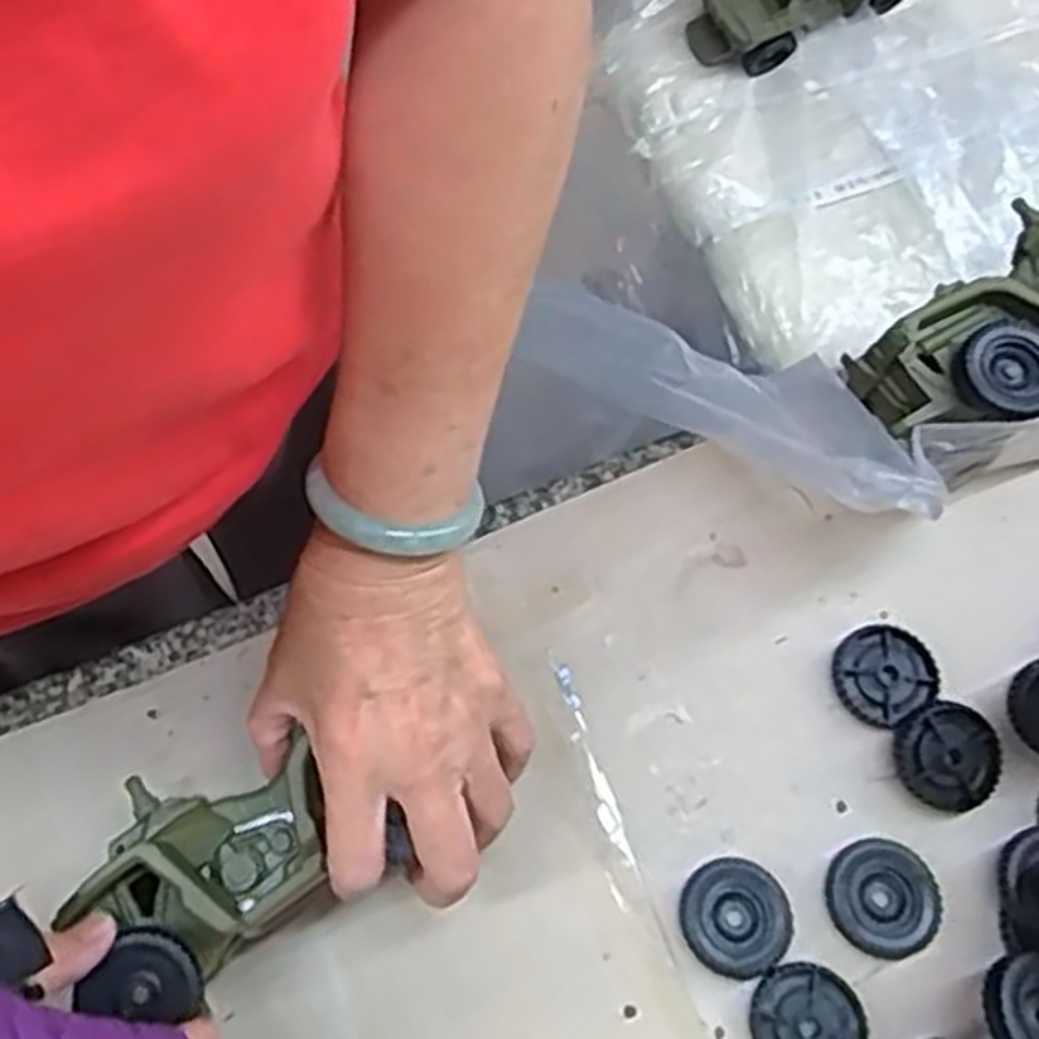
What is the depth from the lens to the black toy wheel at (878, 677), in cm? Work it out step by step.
Edge pixels: (830, 677), (940, 677)
Actual size across the view: about 4.9 cm
Apparent size = 940 - 830 = 110 px
Focal length: about 1100 px
Depth = focal length * actual size / apparent size = 1100 * 4.9 / 110 = 49.0 cm
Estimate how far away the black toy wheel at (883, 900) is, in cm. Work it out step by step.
Edge pixels: (883, 838), (883, 960)
Actual size across the view: about 5.0 cm
Apparent size = 960 - 838 = 122 px
Depth = focal length * actual size / apparent size = 1100 * 5.0 / 122 = 45.1 cm
